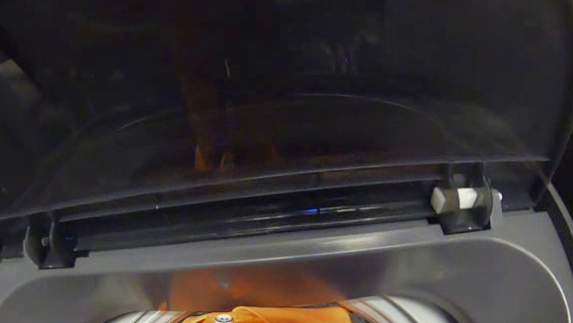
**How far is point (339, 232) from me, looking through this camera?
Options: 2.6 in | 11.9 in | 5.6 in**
5.6 in

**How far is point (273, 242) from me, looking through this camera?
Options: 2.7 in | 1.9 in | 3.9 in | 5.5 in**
5.5 in

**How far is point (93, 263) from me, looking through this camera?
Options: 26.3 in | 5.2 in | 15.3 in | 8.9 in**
5.2 in

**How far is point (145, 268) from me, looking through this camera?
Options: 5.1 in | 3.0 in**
5.1 in

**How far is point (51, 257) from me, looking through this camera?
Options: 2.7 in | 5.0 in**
5.0 in

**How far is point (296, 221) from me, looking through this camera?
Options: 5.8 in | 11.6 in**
5.8 in

